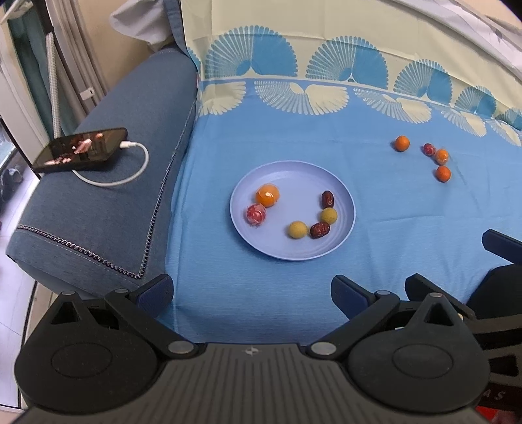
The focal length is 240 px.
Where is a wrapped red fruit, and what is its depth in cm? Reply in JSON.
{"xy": [256, 214], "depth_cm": 36.7}
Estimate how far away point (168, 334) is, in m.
0.066
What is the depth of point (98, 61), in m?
0.701
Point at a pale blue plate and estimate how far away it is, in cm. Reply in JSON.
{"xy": [339, 183], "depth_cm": 39.7}
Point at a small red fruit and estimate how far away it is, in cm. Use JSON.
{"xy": [429, 149], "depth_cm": 45.7}
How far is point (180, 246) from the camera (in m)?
0.357
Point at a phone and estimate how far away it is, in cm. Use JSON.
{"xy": [80, 149], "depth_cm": 26.7}
